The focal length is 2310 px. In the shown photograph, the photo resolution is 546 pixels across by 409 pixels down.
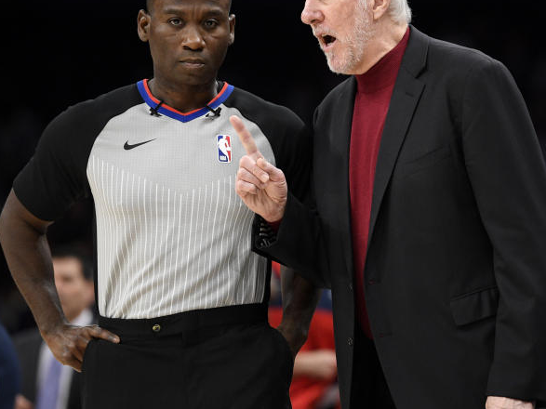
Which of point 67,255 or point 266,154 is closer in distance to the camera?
point 266,154

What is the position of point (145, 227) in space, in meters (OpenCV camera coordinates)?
(-0.32, 0.06, 5.76)

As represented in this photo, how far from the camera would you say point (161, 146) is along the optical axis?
5838 mm

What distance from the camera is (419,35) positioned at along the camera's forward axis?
5.82 meters

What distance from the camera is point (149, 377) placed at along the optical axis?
568 cm

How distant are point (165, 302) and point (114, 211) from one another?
27 centimetres

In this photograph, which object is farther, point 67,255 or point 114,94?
point 67,255

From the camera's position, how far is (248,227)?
5874 millimetres

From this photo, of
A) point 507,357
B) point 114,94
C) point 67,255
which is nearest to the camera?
point 507,357

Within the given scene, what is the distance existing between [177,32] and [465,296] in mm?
1020

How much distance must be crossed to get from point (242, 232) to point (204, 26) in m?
0.53

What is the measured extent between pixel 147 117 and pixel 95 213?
289 millimetres

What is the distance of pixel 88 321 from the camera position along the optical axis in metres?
11.2

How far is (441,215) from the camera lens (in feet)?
17.6

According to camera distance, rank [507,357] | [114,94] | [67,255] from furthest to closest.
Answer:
[67,255] > [114,94] > [507,357]

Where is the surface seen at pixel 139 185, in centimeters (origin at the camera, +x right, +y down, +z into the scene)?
(-33, -5, 575)

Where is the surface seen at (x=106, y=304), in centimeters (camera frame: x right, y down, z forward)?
(-43, 26, 591)

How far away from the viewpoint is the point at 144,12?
19.7ft

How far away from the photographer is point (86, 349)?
5925 millimetres

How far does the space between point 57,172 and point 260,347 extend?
73cm

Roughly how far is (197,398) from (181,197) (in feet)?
1.65

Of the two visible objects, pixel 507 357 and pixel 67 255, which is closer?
pixel 507 357

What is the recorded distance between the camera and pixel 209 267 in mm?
5755
